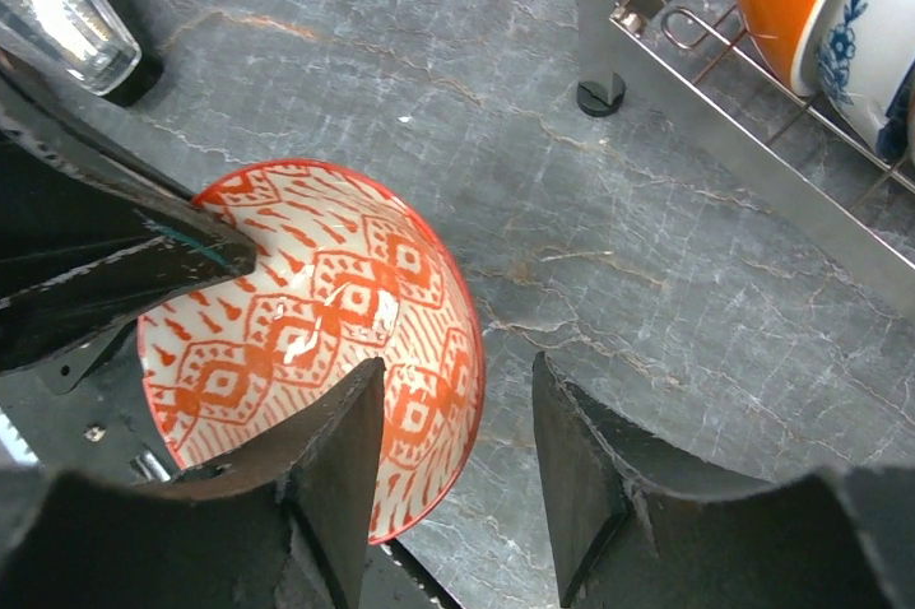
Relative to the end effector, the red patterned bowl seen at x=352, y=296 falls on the left.
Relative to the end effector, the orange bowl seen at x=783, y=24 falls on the right.
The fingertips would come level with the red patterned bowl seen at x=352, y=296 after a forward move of 52 millimeters.
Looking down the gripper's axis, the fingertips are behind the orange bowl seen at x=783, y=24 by 94 millimeters.
